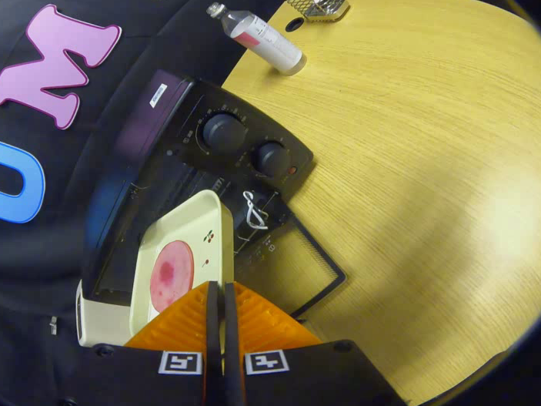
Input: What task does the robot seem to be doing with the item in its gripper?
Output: It seems to be putting a pale tray into the toaster oven or taking it out.
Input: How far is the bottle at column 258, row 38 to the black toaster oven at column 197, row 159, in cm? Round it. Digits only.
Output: 27
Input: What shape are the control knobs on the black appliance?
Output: The control knobs are round.
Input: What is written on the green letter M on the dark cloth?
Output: The letter M is pink rather than green, and no writing is visible on it.
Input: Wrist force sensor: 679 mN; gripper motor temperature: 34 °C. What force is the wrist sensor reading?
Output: The wrist force sensor is reading 679 mN.
